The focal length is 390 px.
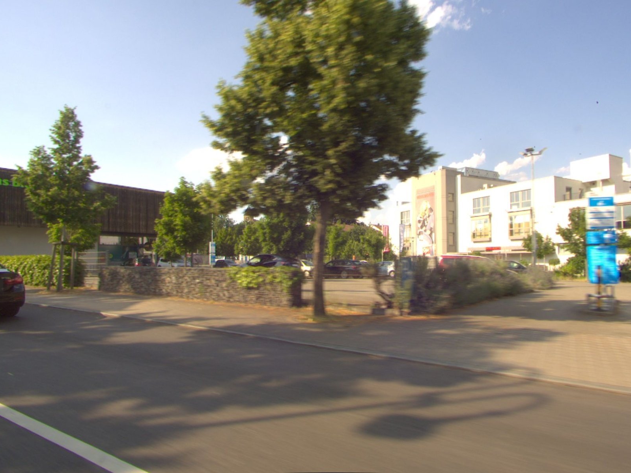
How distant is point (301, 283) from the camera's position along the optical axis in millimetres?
9629

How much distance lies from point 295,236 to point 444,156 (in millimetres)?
19519

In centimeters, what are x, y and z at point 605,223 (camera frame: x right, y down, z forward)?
(951, -40, 1232)

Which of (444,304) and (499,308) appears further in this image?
(499,308)

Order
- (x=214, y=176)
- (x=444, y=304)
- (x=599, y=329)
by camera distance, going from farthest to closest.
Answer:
(x=214, y=176) > (x=444, y=304) > (x=599, y=329)

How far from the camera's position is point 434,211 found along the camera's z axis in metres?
64.3

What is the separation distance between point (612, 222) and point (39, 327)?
51.8 ft

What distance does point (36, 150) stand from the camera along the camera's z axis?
12.8m

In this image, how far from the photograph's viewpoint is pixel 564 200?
49606 mm

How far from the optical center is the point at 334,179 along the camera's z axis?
7.18m

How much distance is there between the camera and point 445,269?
10041mm

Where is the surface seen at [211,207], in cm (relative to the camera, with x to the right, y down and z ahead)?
(-247, -67, 935)

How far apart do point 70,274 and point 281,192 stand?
9909mm

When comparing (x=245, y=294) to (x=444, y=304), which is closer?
(x=444, y=304)

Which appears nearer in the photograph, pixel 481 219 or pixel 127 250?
pixel 127 250

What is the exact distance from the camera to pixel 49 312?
927 centimetres

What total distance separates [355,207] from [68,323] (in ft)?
22.2

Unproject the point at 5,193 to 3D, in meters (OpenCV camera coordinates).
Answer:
(-30.36, -4.07, 39.38)

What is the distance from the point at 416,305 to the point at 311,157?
13.3 feet

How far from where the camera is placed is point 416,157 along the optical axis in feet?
30.3

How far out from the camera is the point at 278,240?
28.4 m

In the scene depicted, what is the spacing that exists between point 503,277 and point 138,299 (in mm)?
12284

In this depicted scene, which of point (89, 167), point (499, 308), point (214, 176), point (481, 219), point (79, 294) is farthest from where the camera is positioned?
point (481, 219)
